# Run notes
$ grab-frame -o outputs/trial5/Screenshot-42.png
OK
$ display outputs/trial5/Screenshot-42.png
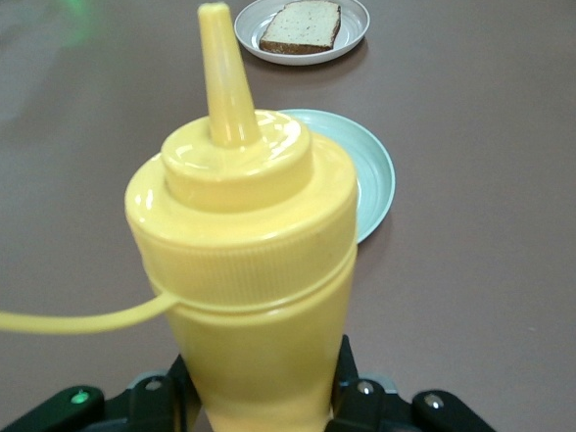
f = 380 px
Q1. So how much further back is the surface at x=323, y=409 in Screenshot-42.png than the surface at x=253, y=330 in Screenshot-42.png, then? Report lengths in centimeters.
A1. around 4.5cm

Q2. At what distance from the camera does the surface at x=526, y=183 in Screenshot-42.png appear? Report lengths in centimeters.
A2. around 37.4cm

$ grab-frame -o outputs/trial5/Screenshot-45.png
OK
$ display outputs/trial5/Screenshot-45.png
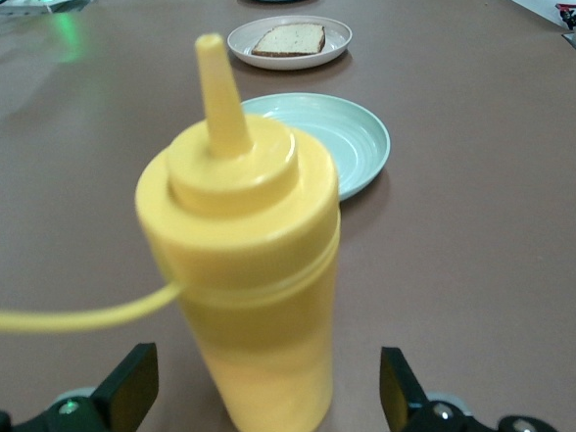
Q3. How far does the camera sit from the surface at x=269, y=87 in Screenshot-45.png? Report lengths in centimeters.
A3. around 52.6cm

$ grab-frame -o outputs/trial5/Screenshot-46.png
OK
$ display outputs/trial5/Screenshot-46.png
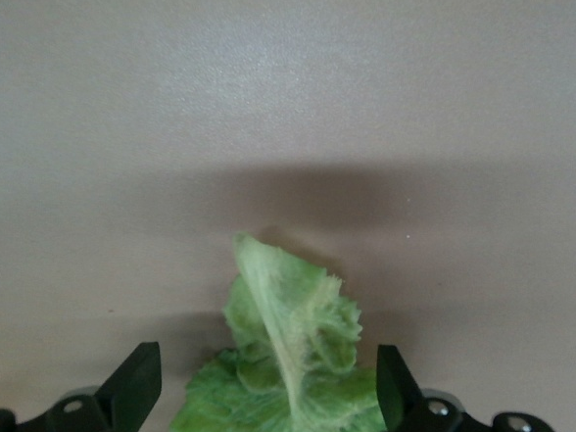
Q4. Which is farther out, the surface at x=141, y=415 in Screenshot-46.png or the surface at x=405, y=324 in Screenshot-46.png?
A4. the surface at x=405, y=324 in Screenshot-46.png

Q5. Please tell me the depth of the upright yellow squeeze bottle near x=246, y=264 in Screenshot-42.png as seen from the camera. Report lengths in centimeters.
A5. around 7.4cm

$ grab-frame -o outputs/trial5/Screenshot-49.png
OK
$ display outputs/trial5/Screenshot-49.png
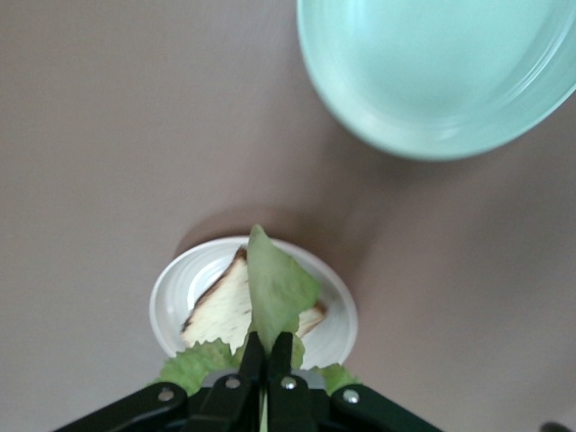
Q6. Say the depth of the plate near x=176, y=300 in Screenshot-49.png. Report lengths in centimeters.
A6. around 37.9cm

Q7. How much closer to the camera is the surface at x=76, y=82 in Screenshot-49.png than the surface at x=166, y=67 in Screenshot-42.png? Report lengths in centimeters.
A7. 24.9cm

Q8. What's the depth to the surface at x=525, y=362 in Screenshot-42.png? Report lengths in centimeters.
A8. around 27.5cm

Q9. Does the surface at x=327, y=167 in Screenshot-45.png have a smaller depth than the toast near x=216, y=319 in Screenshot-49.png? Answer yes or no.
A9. yes

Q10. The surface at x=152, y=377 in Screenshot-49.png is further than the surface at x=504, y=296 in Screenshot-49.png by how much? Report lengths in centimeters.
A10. around 10.0cm

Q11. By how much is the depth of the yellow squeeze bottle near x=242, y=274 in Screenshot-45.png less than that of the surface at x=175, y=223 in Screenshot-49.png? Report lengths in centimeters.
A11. 25.5cm

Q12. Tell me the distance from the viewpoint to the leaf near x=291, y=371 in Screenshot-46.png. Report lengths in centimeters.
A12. around 16.5cm

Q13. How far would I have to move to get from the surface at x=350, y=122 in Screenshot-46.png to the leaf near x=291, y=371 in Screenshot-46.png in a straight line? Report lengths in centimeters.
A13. around 11.1cm

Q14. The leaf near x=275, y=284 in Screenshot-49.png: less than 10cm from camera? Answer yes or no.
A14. no

